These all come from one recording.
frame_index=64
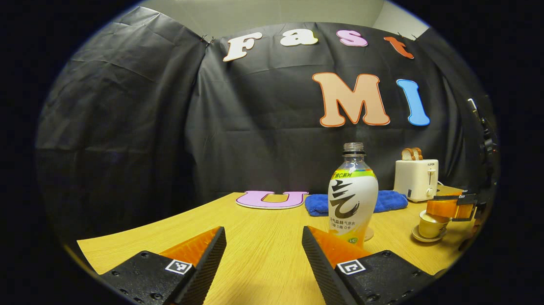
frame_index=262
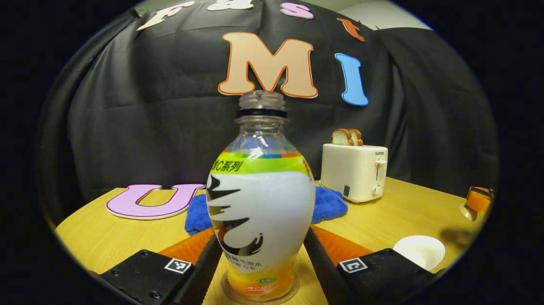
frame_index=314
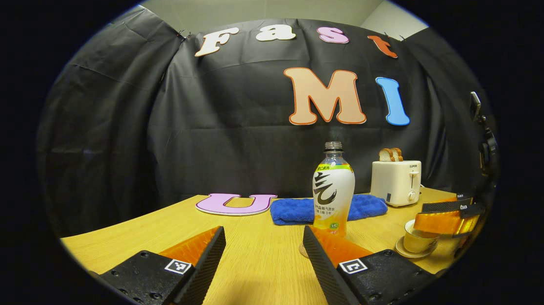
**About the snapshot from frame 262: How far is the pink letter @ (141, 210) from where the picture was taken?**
It's 0.253m away.

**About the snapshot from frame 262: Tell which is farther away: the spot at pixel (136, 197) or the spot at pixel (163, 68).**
The spot at pixel (163, 68) is further.

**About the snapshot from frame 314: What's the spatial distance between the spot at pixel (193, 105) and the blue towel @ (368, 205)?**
Best guess: 0.836m.

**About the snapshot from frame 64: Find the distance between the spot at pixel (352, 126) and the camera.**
I'd estimate 0.627m.

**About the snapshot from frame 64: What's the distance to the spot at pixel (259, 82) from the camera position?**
The spot at pixel (259, 82) sits about 0.749m away.

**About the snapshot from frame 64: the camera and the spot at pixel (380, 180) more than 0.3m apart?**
yes

